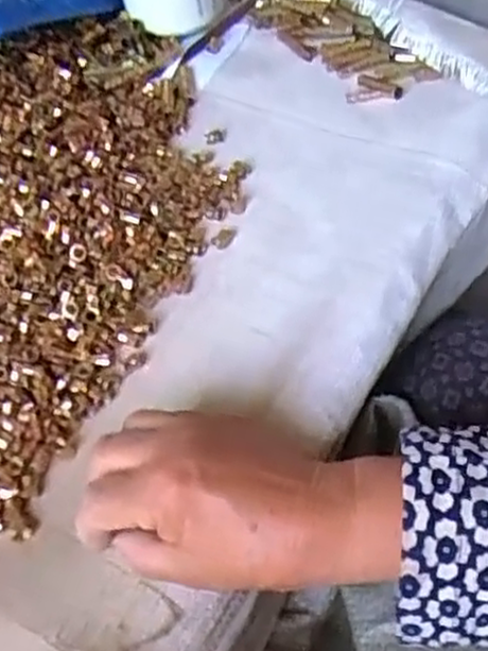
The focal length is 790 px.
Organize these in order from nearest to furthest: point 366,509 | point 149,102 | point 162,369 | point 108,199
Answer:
point 366,509
point 162,369
point 108,199
point 149,102

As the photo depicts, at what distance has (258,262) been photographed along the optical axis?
18.57 inches

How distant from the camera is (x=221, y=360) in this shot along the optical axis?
0.436 metres

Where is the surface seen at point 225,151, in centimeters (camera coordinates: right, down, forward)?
(-1.1, -11.6, 52.6)

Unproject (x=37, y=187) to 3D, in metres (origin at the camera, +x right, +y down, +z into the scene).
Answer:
(-0.118, -0.081, 0.480)

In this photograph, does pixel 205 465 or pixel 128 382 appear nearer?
pixel 205 465

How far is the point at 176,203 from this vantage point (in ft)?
1.621

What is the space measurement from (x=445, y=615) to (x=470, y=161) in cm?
27.1

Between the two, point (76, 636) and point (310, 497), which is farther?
point (76, 636)

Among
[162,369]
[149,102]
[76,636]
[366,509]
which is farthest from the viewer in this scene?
[149,102]

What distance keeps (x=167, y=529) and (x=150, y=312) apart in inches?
6.35

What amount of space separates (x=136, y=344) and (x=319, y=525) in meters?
0.171

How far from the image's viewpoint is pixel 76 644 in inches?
14.54

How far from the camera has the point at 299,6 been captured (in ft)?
1.870

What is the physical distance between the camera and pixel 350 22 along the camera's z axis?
0.547m

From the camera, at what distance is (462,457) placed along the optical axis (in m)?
0.337

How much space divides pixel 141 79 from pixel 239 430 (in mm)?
297

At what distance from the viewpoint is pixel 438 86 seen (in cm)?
50.2

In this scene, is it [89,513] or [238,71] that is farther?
[238,71]

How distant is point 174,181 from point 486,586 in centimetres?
30.5

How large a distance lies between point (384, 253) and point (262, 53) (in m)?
0.209

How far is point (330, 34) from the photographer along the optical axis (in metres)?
0.552

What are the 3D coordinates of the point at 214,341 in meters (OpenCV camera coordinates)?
(-0.015, 0.008, 0.446)
